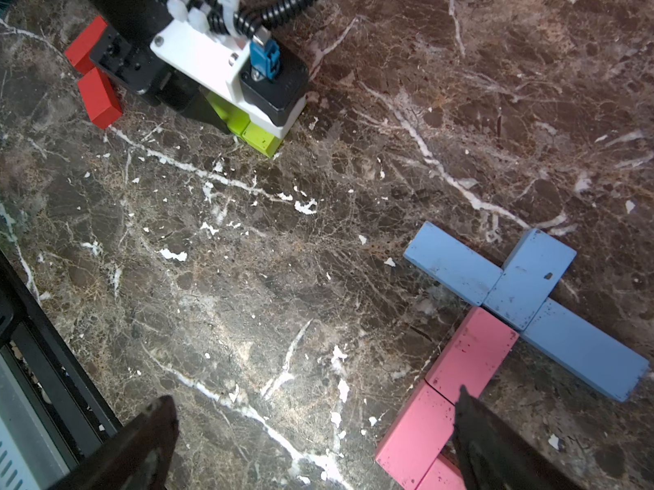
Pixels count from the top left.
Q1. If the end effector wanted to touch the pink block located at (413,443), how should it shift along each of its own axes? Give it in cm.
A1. right: 6.6, down: 10.1, forward: 4.9

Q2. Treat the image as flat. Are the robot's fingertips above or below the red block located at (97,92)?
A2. below

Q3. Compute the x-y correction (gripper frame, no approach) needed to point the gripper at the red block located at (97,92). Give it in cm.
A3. left: 24.3, up: 9.9

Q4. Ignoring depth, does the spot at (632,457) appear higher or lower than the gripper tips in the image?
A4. lower

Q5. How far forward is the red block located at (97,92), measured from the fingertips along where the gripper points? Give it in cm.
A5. 28.4

